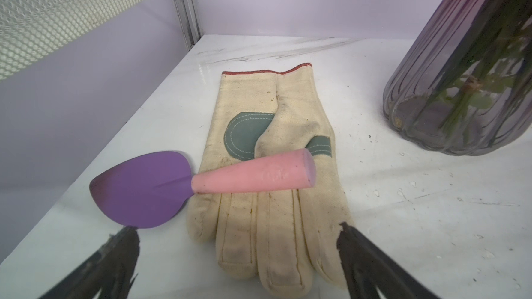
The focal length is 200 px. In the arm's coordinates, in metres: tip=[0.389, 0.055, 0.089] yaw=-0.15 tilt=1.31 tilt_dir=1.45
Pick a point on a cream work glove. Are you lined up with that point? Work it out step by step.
Cream work glove: at (270, 139)
Spot straight below the gripper: (252, 276)
Gap right in the picture ≈ 0.022 m
Gap up in the picture ≈ 0.103 m
Picture right, in the arm's axes = (cos(yaw), sin(yaw)) = (cos(-0.15), sin(-0.15)) = (0.989, -0.149)
Picture up, in the arm's axes = (-sin(yaw), cos(yaw)) = (0.149, 0.989)
Move = gap right × picture right + gap up × picture up = 0.022 × (0.989, -0.149) + 0.103 × (0.149, 0.989) = (0.037, 0.099) m
Target = tip + move = (0.389, 0.055) + (0.037, 0.099) = (0.426, 0.154) m
Distance to move = √(0.037² + 0.099²) = 0.106 m
Lined up (within 0.02 m)? 0.106 ≥ 0.02, so no
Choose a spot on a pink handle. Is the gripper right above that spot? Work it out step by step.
Pink handle: at (252, 174)
Spot straight below the gripper: (252, 276)
Gap right in the picture ≈ 0.004 m
Gap up in the picture ≈ 0.053 m
Picture right, in the arm's axes = (cos(yaw), sin(yaw)) = (cos(-0.15), sin(-0.15)) = (0.989, -0.149)
Picture up, in the arm's axes = (-sin(yaw), cos(yaw)) = (0.149, 0.989)
Move = gap right × picture right + gap up × picture up = 0.004 × (0.989, -0.149) + 0.053 × (0.149, 0.989) = (0.012, 0.052) m
Target = tip + move = (0.389, 0.055) + (0.012, 0.052) = (0.401, 0.107) m
Distance to move = √(0.012² + 0.052²) = 0.053 m
Lined up (within 0.02 m)? 0.053 ≥ 0.02, so no
